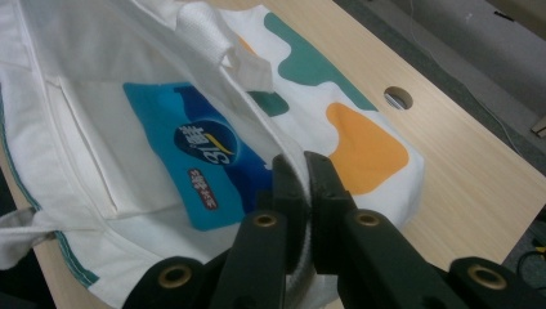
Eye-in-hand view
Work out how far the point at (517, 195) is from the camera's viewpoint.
39.9 cm
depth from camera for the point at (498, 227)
37.0 cm
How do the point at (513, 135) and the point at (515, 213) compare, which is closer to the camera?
the point at (515, 213)
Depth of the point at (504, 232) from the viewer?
36.7 cm
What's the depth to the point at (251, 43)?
40.8 cm
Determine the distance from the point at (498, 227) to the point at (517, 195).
6.9 cm
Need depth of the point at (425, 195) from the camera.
37.8 cm
